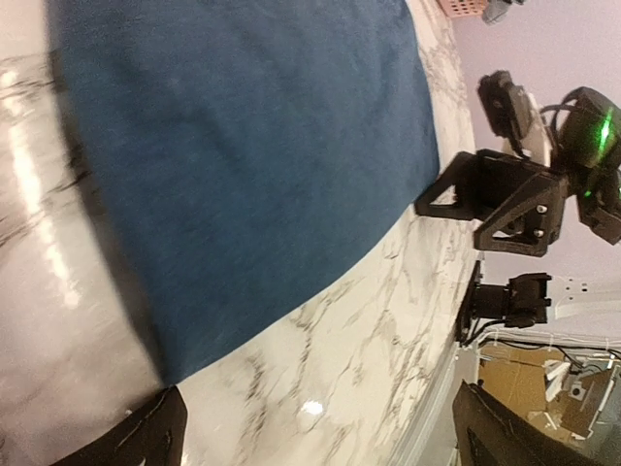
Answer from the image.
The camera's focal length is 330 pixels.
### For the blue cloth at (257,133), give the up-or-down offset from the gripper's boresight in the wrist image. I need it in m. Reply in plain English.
In tool coordinates, the vertical delta from the gripper's pointing axis to the blue cloth at (257,133) is 0.075m up.

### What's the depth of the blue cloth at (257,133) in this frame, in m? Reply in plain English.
The distance from the camera to the blue cloth at (257,133) is 0.113m.

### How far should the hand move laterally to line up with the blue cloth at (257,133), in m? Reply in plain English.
Taken left-right from the claw, the blue cloth at (257,133) is located 0.022m to the left.

